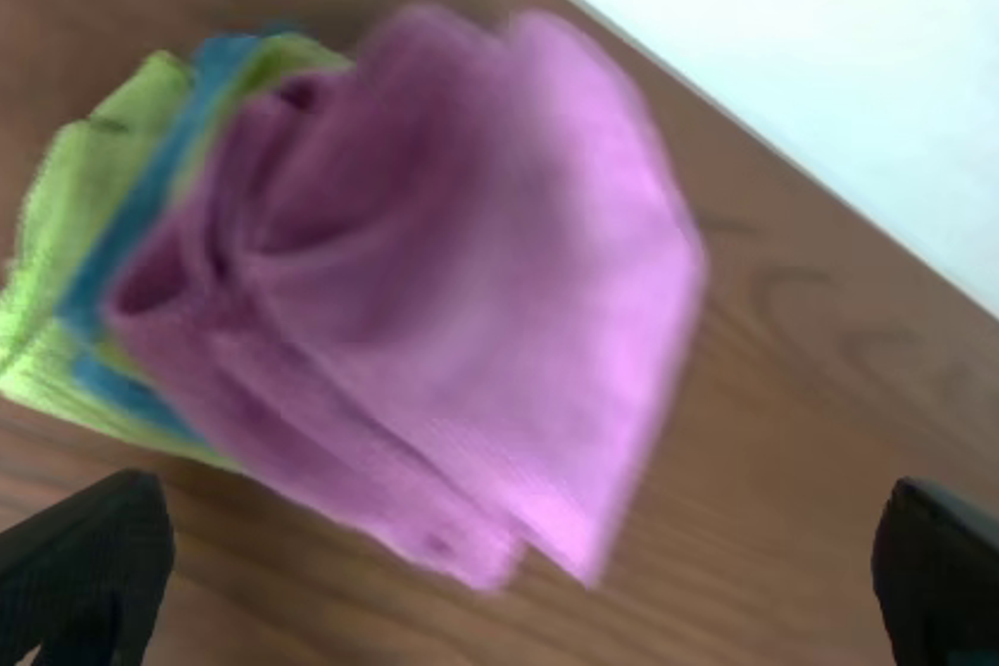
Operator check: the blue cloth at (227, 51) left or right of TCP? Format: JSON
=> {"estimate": "left"}
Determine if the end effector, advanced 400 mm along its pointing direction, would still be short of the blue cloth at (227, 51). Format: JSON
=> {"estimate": false}
